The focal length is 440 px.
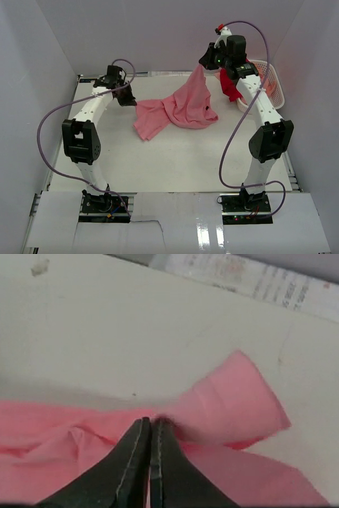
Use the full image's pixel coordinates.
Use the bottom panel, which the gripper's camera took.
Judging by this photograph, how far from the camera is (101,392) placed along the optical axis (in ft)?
1.777

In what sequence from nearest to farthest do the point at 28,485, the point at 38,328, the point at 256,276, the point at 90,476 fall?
the point at 90,476, the point at 28,485, the point at 256,276, the point at 38,328

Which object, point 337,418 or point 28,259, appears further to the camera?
point 28,259

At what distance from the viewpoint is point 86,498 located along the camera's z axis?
0.079 m

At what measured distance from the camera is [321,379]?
0.470 meters

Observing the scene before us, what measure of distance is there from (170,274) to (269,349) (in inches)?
6.78

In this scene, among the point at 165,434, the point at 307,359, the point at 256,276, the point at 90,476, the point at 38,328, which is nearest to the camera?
the point at 90,476

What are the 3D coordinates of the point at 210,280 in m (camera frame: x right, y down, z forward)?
(0.053, -0.130, 0.561)

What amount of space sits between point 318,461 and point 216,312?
0.214m

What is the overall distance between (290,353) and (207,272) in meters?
0.161

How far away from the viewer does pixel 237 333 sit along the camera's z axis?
0.518 m

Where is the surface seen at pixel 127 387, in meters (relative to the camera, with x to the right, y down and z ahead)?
(-0.052, 0.008, 0.534)

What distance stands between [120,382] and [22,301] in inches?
8.55

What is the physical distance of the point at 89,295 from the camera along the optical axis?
602 millimetres

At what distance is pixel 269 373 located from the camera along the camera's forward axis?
1.600 feet

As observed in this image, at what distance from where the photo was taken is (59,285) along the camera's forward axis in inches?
24.58

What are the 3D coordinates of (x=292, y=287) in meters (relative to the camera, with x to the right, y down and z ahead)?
(0.149, -0.113, 0.525)

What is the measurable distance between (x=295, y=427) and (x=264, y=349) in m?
0.098

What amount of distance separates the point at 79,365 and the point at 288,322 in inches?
10.48

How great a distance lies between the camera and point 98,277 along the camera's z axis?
609mm

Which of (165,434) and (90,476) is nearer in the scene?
(90,476)

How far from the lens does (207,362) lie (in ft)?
1.692

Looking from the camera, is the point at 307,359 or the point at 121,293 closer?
the point at 307,359
